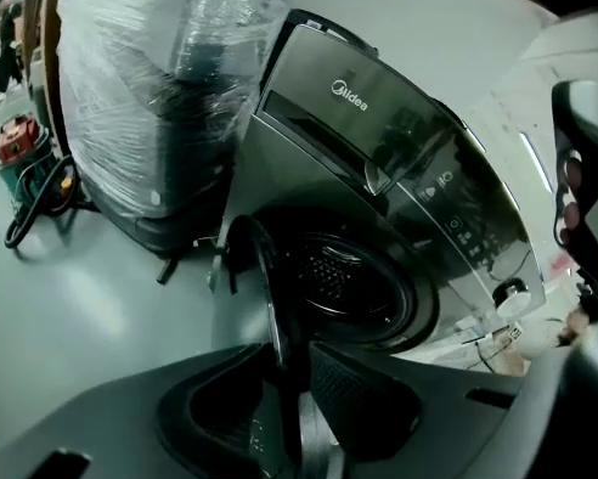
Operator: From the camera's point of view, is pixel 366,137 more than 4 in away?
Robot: Yes
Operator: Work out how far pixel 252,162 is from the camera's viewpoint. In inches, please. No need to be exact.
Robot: 11 in
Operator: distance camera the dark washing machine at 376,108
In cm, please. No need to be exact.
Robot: 17 cm
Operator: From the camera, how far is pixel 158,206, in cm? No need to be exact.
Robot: 50 cm
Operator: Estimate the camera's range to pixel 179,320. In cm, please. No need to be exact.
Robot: 59 cm
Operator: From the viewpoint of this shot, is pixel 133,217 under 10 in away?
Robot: No
